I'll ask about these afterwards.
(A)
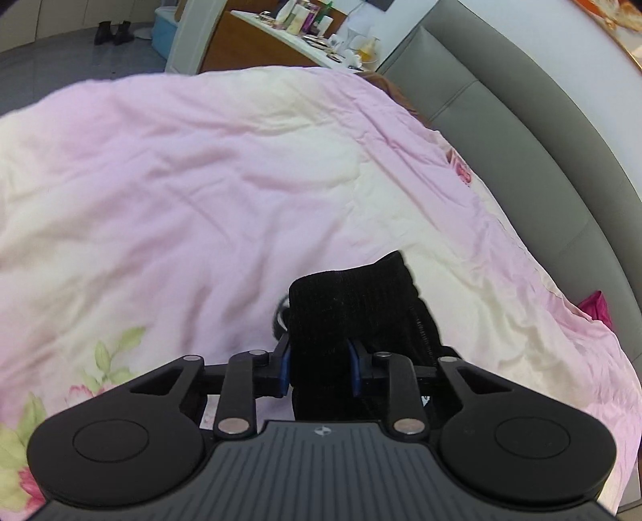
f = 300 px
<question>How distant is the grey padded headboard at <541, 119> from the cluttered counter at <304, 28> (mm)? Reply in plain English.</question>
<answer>Straight line: 1032mm.</answer>
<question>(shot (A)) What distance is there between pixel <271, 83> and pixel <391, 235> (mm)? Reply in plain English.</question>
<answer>About 336mm.</answer>
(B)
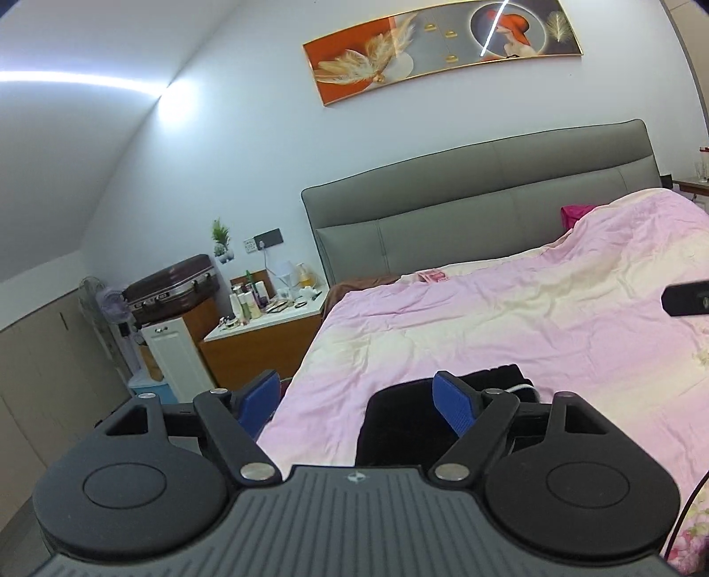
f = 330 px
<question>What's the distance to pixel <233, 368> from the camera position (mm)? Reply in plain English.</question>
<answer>Estimated at 1590mm.</answer>
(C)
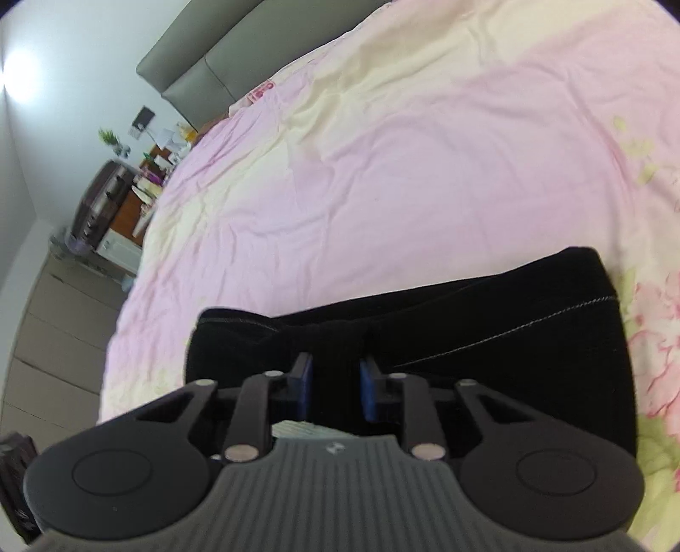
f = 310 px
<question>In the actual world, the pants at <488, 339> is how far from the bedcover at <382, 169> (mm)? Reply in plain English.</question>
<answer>I'd say 248mm.</answer>
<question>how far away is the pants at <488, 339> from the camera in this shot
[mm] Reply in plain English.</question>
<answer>About 144mm from the camera.</answer>
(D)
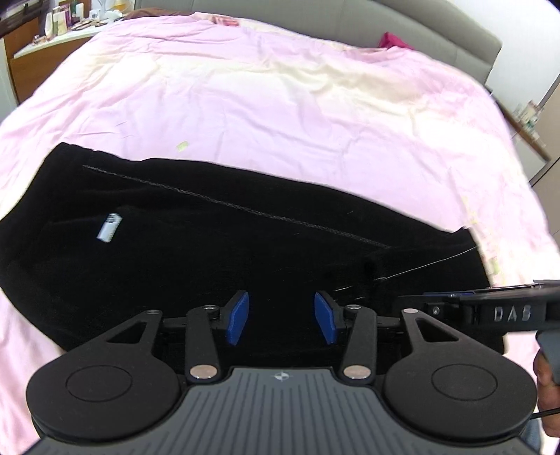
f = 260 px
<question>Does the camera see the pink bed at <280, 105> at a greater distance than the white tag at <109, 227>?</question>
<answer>yes</answer>
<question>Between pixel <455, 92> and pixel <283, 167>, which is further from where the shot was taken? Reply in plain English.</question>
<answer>The farther one is pixel <455, 92>.</answer>
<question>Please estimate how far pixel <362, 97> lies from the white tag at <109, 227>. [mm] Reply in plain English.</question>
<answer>I'd say 601mm.</answer>
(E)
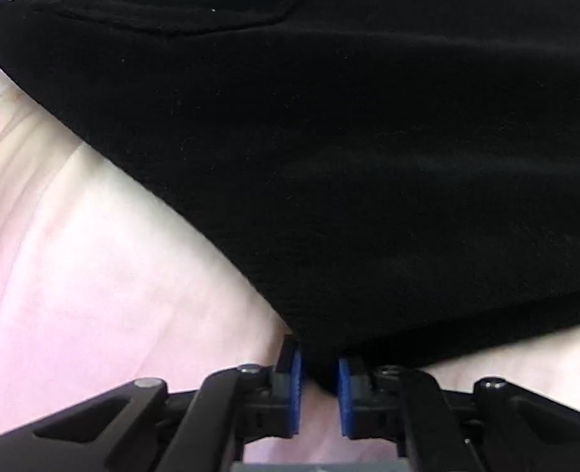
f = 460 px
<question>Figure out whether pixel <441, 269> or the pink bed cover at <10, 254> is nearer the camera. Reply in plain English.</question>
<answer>Pixel <441, 269>, I think.</answer>
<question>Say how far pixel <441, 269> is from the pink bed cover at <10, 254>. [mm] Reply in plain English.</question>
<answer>The distance is about 194mm.</answer>
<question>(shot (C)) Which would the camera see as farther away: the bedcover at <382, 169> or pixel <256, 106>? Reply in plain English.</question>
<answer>Pixel <256, 106> is the more distant one.</answer>
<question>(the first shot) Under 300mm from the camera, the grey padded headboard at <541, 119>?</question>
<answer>no</answer>
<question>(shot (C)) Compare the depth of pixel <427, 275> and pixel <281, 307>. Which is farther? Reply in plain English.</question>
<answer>Pixel <281, 307> is further away.</answer>
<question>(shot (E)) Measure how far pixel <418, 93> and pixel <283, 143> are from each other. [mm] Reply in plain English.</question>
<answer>Straight line: 53mm.</answer>
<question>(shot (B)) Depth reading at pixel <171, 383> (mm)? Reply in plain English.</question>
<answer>1768mm from the camera.</answer>
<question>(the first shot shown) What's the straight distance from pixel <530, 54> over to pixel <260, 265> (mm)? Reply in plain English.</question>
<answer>Roughly 1244mm.</answer>
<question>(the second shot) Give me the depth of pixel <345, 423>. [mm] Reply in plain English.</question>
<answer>601mm from the camera.</answer>
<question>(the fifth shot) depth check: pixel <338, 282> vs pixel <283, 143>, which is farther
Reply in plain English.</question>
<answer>Pixel <283, 143>, it's more distant.</answer>
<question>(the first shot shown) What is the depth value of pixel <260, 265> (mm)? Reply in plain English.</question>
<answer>Maybe 285mm.</answer>
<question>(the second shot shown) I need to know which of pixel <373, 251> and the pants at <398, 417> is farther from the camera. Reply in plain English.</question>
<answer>Pixel <373, 251> is farther.</answer>
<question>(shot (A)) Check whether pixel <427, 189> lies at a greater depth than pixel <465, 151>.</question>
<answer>no</answer>
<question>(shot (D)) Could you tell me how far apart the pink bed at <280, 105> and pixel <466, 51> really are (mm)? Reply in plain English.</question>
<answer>1278mm</answer>
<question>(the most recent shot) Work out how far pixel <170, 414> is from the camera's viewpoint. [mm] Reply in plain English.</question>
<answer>The depth is 85mm.</answer>
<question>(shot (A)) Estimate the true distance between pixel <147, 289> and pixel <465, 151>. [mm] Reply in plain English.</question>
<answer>Roughly 983mm in a straight line.</answer>
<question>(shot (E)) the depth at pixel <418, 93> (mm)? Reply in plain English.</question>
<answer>I'd estimate 161mm.</answer>
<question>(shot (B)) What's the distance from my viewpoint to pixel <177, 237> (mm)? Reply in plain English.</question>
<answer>Roughly 1916mm from the viewpoint.</answer>
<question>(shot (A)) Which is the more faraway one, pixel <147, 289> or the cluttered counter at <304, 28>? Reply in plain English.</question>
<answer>My answer is the cluttered counter at <304, 28>.</answer>
